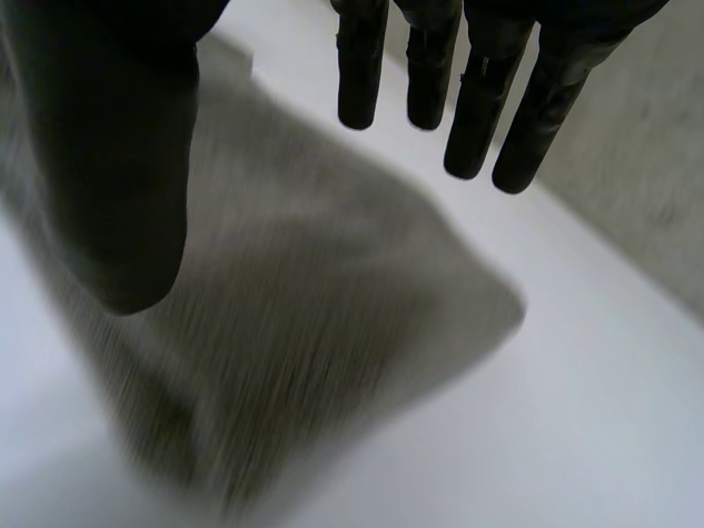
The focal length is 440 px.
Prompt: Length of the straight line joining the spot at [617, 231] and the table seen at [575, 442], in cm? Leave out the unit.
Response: 42.1

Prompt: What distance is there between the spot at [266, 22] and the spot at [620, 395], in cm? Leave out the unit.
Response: 58.0

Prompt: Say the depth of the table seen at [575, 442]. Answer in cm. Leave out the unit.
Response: 27.7

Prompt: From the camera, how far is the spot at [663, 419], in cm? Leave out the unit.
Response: 34.6

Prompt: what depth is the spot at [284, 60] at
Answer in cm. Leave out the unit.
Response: 50.8

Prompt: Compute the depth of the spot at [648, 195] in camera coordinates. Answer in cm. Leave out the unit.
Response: 56.7

